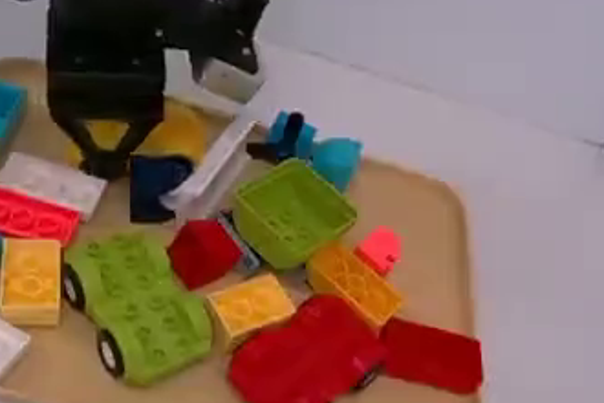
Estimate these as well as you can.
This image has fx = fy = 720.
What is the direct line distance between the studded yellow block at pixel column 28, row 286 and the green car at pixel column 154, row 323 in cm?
7.4 cm.
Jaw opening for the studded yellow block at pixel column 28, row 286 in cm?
3.3 cm.
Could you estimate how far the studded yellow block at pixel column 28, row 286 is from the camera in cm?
40.6 cm.
